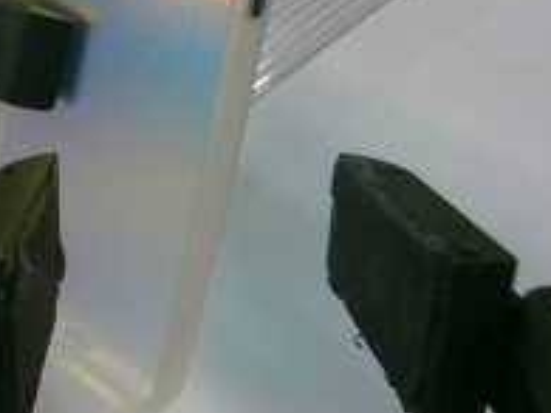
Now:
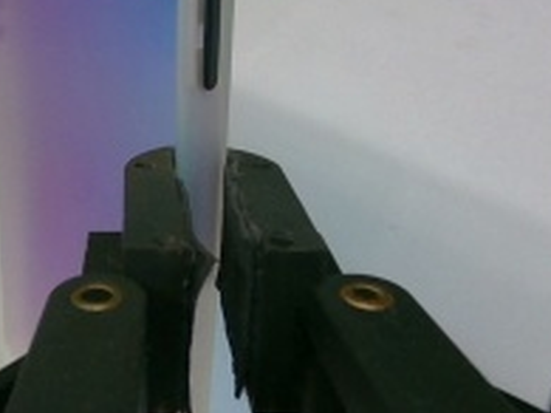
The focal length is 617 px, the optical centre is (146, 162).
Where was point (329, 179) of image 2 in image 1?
hidden
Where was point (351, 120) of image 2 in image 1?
[477, 178]
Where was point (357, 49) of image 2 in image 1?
[490, 104]
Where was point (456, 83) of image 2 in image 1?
out of view
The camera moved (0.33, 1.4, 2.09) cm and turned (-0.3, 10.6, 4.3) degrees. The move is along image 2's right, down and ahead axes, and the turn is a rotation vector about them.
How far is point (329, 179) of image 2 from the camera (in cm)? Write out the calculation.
Same point in image 1: hidden, so can't triangulate
Estimated depth ≈ 23.3 cm
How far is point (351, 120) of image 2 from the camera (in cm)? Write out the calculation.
Same point in image 1: (477, 178)
Lens distortion: small
With the camera's turn undone = (477, 178) rotated by (0.3, -10.6, -4.3) degrees = (342, 155)
Disparity in y = 155 - 120 = 35 px
Pixels from centre = 155 - 162 = -7 px
Depth = (focal length · move down - pixels from centre · move ahead) / disparity = (617 · 1.4 - (-7) · 2.09) / 35 = (863.8 - (-14.63)) / 35 = 878.43 / 35 = 25.1 cm
